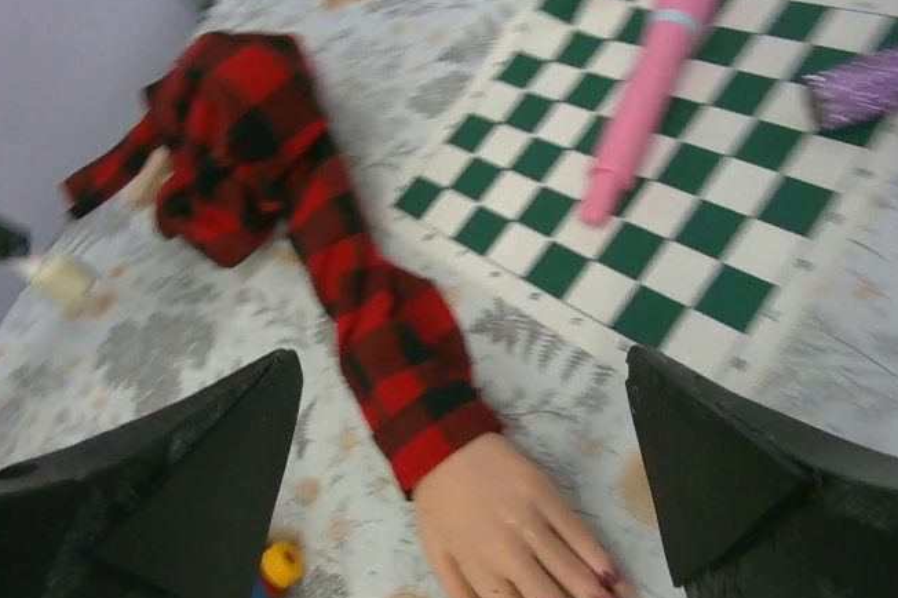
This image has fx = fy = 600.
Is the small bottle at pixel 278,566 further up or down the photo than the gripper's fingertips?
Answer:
down
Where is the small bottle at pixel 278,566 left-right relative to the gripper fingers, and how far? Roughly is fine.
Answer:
left: 12 cm
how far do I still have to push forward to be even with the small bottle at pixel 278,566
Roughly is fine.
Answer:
roughly 2 cm
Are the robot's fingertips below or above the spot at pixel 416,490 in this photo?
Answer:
above
